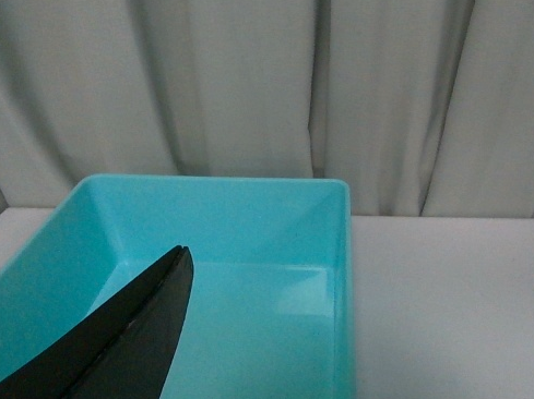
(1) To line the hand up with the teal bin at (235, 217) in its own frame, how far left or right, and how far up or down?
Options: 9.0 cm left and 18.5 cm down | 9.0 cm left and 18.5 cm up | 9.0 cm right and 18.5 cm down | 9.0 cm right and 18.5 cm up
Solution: 9.0 cm left and 18.5 cm down
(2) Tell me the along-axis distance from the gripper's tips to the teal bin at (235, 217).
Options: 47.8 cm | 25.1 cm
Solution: 25.1 cm
